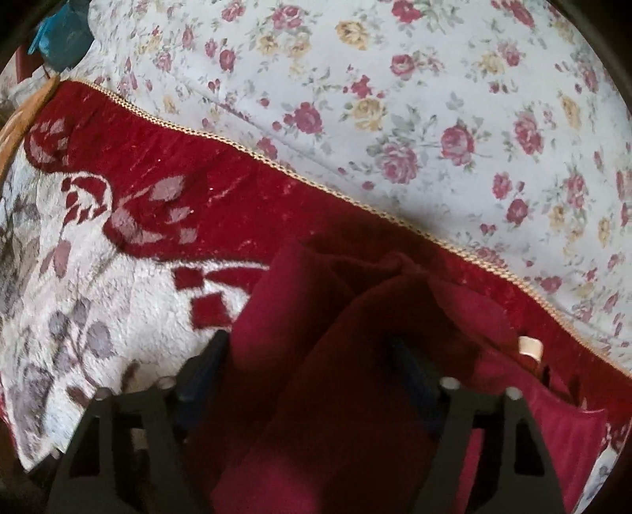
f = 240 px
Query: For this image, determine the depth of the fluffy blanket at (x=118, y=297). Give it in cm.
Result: about 12.7 cm
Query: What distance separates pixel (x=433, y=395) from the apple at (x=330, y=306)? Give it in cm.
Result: not in this picture
